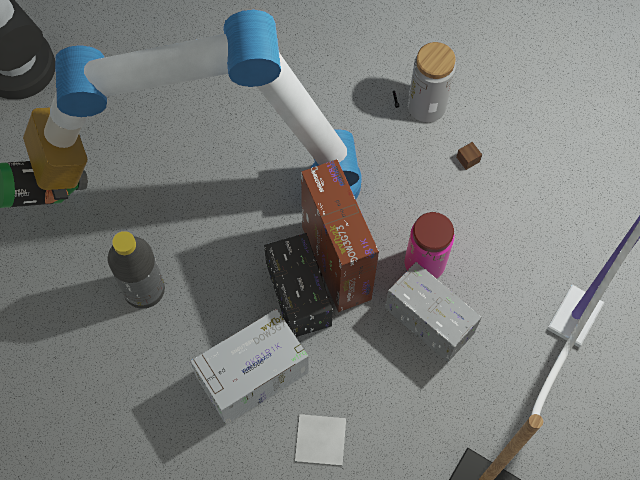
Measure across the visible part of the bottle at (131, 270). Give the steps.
Actual span ~ 6.0 cm
Endpoints: (116, 278), (155, 260)
Apparent span = sqrt((155 - 116)**2 + (278 - 260)**2) = 43 px
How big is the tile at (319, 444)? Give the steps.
Actual span ~ 6.7 cm
Endpoints: (318, 463), (322, 416)
Apparent span = sqrt((322 - 318)**2 + (463 - 416)**2) = 47 px
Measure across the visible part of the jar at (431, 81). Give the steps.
Actual span ~ 6.0 cm
Endpoints: (412, 77), (450, 86)
Apparent span = sqrt((450 - 412)**2 + (86 - 77)**2) = 39 px
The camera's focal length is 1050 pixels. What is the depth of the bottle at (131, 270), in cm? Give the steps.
Distance from the camera = focal length * actual span / apparent span = 1050 * 6.0 / 43 = 146.5 cm
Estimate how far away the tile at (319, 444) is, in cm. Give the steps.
Distance from the camera = focal length * actual span / apparent span = 1050 * 6.7 / 47 = 149.7 cm
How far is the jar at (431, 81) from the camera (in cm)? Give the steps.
Distance from the camera = focal length * actual span / apparent span = 1050 * 6.0 / 39 = 161.5 cm
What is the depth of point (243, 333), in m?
1.479
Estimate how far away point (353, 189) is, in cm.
162.5
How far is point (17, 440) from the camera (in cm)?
150.7
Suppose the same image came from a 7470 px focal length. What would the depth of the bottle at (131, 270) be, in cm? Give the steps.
Distance from the camera = focal length * actual span / apparent span = 7470 * 6.0 / 43 = 1042.3 cm
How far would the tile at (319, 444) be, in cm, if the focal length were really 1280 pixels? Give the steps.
Distance from the camera = focal length * actual span / apparent span = 1280 * 6.7 / 47 = 182.5 cm
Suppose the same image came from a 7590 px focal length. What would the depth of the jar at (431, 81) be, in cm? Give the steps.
Distance from the camera = focal length * actual span / apparent span = 7590 * 6.0 / 39 = 1167.7 cm
